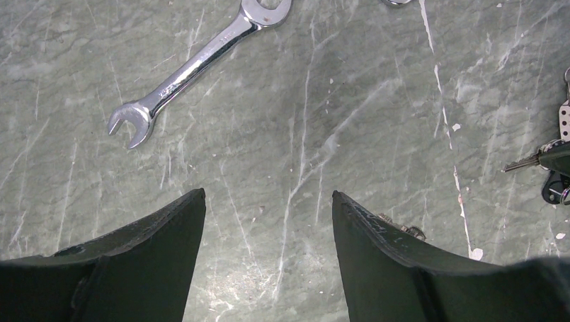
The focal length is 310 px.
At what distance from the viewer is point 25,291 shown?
4.7 centimetres

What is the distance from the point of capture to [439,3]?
29.4cm

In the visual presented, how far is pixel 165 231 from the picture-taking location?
9.7 cm

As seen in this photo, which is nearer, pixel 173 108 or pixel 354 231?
pixel 354 231

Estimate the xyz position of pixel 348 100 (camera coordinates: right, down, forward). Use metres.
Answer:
(0.062, -0.059, 0.300)

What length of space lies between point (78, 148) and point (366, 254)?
33.2 centimetres

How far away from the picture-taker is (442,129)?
296mm

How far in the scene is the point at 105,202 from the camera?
1.033 ft

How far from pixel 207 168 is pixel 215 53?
0.380 feet

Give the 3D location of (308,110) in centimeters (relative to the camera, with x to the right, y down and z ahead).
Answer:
(2.3, -4.9, 30.2)

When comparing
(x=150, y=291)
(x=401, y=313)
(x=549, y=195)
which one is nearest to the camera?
(x=401, y=313)

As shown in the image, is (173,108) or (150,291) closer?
(150,291)

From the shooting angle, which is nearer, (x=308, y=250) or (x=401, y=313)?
(x=401, y=313)

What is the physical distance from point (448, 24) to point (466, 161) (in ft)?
0.436

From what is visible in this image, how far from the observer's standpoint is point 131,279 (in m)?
0.075

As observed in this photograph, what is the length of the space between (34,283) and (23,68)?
0.380m

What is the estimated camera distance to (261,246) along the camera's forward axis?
1.008 feet

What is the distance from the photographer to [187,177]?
1.016 feet

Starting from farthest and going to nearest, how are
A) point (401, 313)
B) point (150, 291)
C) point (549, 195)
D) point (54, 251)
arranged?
point (54, 251) → point (549, 195) → point (150, 291) → point (401, 313)

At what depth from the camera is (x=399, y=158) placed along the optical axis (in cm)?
29.9

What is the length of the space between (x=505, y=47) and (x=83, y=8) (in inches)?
16.71

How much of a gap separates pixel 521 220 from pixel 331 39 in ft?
0.831

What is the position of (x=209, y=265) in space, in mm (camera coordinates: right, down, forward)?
(-77, 107, 310)
